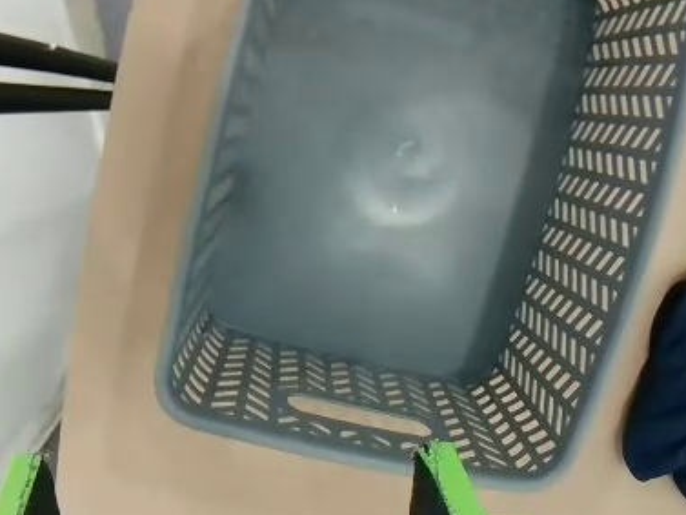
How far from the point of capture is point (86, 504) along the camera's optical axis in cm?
45.0

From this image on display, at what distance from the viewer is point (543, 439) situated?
35.6 centimetres

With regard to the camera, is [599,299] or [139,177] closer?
[599,299]

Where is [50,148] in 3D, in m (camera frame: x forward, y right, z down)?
(0.981, -0.467, -0.180)

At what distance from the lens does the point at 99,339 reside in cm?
42.5

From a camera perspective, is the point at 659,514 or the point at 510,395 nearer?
the point at 510,395

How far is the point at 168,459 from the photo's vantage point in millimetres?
449

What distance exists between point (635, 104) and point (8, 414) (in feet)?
2.603

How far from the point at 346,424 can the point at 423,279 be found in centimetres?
12.6

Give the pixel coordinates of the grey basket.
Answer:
(239, 166)

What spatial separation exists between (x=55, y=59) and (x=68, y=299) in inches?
23.50

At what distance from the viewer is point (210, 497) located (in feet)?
1.501

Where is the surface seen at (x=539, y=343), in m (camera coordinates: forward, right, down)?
(0.393, 0.122, 0.051)

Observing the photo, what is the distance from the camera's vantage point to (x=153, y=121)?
1.305ft

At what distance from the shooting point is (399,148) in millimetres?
411

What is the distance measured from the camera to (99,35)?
3.929 ft

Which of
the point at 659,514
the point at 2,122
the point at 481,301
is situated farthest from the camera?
the point at 2,122

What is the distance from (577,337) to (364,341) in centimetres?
14.5
